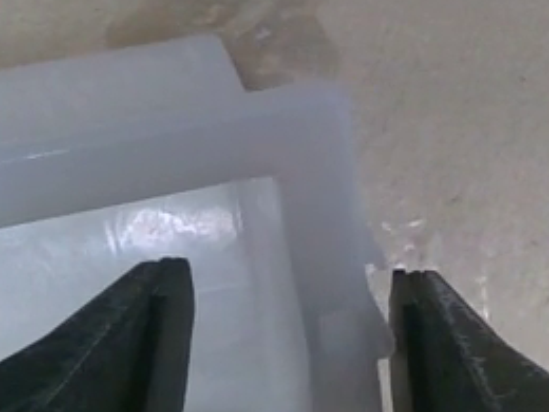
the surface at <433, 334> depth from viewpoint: 111 millimetres
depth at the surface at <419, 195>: 212 millimetres
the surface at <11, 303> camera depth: 201 millimetres
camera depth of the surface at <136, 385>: 111 millimetres
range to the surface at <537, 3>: 198 millimetres
